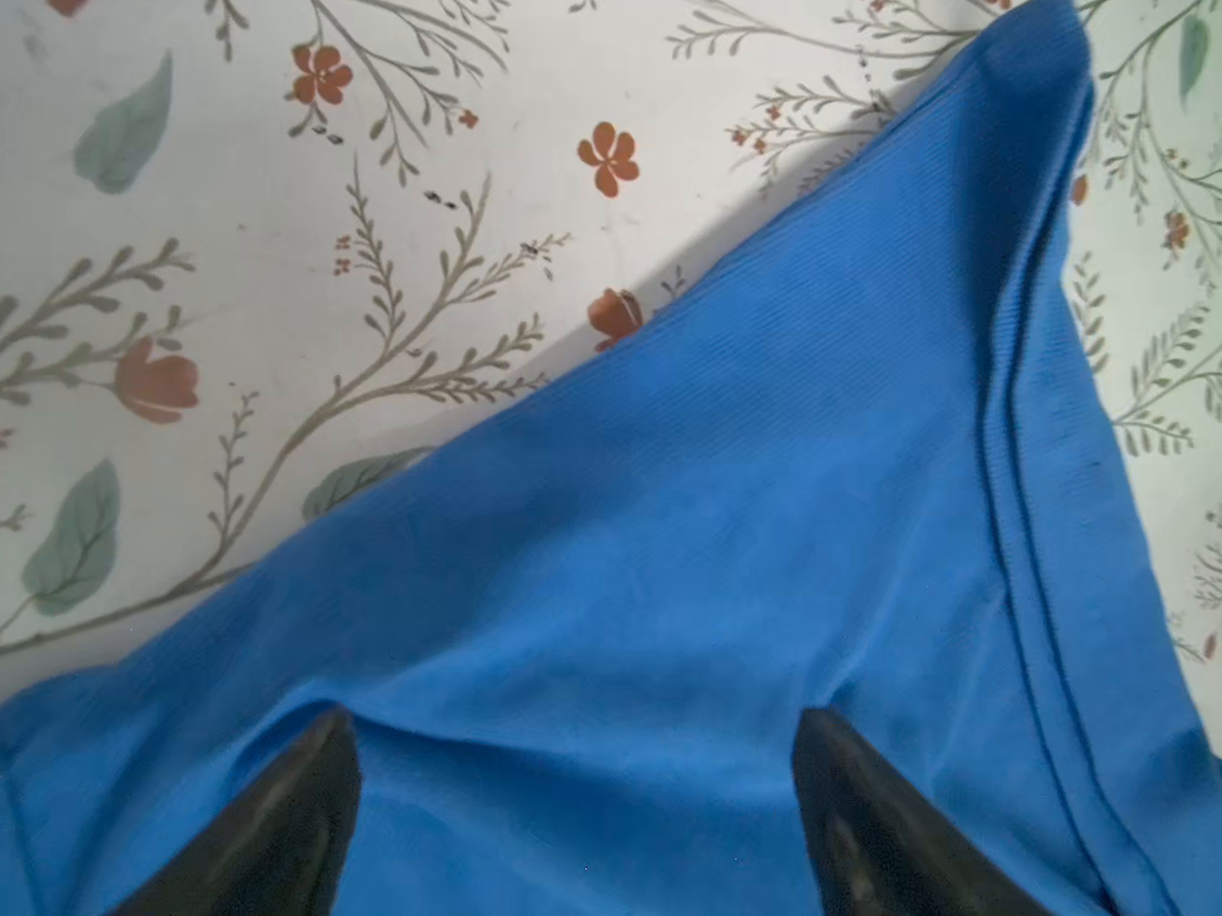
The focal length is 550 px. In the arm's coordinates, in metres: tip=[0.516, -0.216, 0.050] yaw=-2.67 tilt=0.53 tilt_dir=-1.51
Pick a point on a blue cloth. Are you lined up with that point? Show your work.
Blue cloth: at (809, 504)
Where the gripper would land: (543, 655)
Error right in the picture: about 0.076 m
Error up in the picture: about 0.031 m
Picture right, in the arm's axes = (cos(yaw), sin(yaw)) = (cos(-2.67), sin(-2.67)) = (-0.891, -0.454)
Picture up, in the arm's axes = (-sin(yaw), cos(yaw)) = (0.454, -0.891)
Move = error right * picture right + error up * picture up = 0.076 * (-0.891, -0.454) + 0.031 * (0.454, -0.891) = (-0.054, -0.062) m
Goal = tip + move = (0.516, -0.216) + (-0.054, -0.062) = (0.462, -0.278) m
Distance to move = sqrt((-0.054)^2 + (-0.062)^2) = 0.082 m
Lined up (within 0.02 m)? 0.082 >= 0.02, so no
